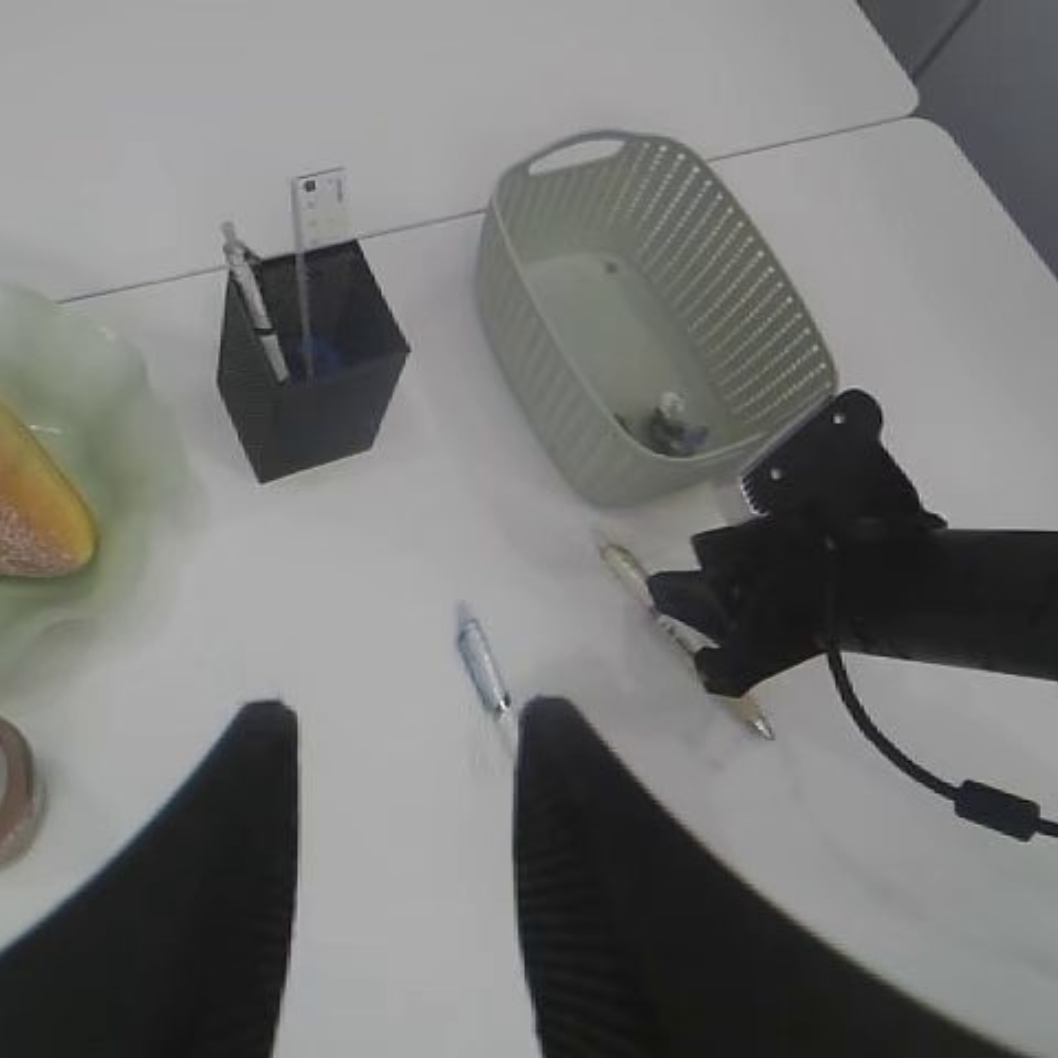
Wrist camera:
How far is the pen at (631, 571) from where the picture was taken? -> 64.0 cm
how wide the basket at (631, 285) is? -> 17.7 cm
